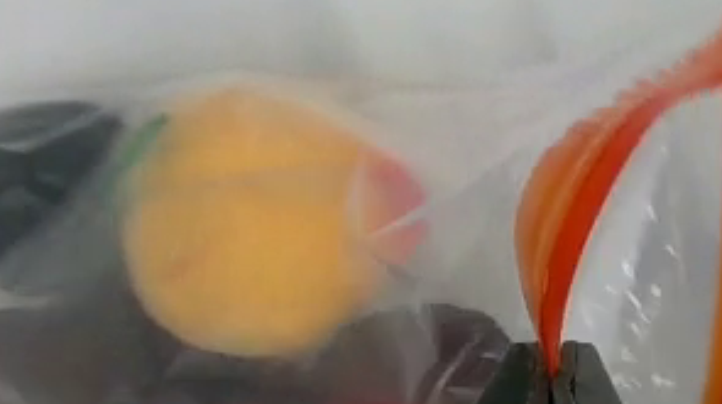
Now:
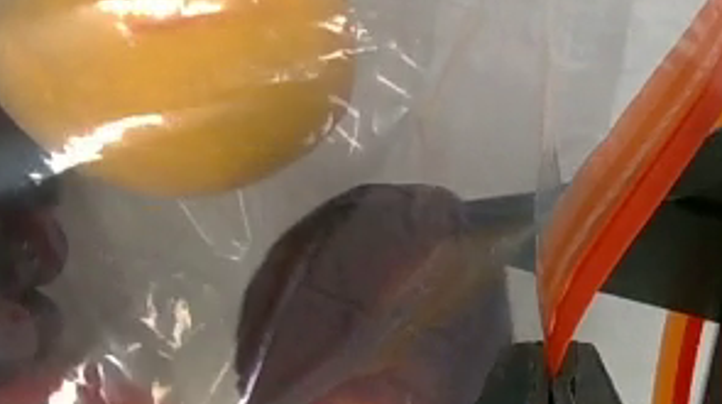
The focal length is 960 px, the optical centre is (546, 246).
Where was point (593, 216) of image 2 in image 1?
moved
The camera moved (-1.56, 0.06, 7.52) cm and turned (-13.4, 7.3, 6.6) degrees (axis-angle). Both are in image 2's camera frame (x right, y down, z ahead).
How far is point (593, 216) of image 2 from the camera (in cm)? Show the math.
In image 1: it moved, so can't triangulate
Depth by eye ~ 13.7 cm
